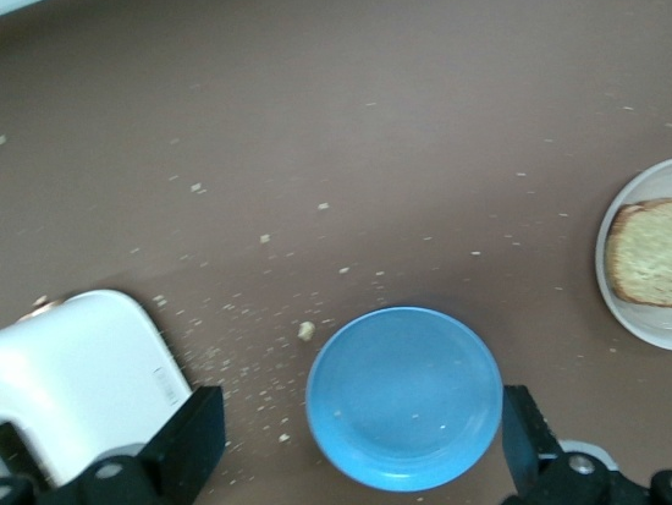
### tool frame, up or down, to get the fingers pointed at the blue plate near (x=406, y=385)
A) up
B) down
B

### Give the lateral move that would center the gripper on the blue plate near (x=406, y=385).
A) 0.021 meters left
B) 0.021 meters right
B

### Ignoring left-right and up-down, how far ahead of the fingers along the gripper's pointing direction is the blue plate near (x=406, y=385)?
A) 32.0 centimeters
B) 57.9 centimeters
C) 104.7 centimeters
A

